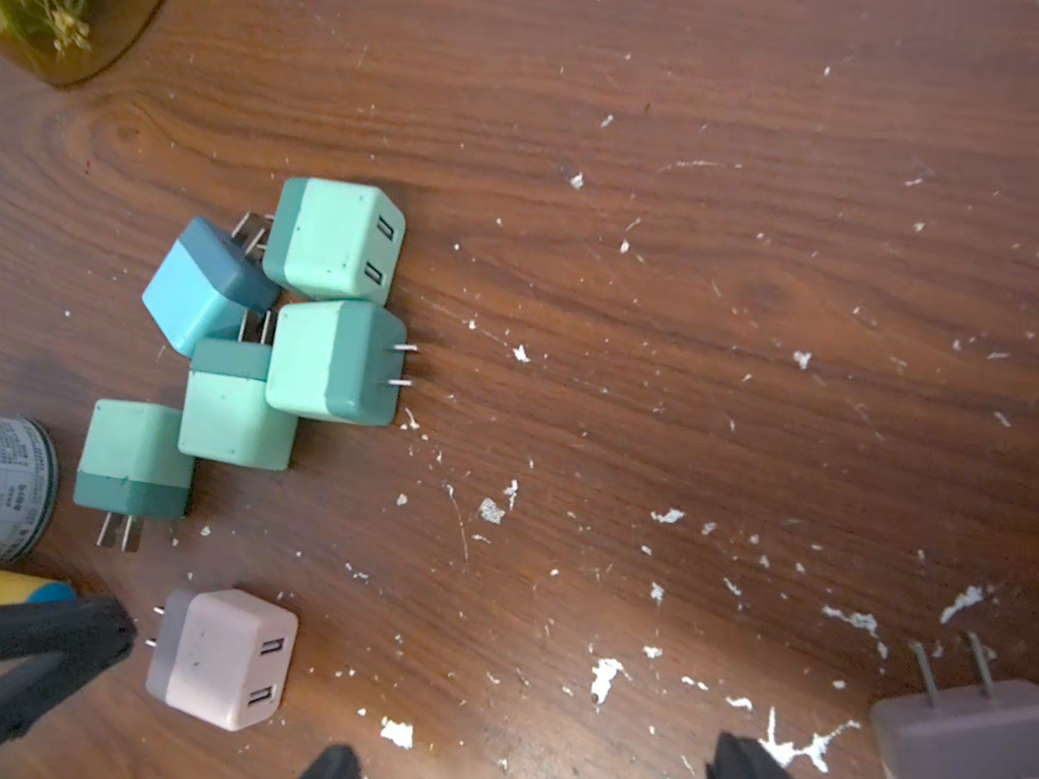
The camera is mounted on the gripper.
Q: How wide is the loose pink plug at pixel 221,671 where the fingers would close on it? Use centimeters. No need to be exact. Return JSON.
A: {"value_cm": 5}
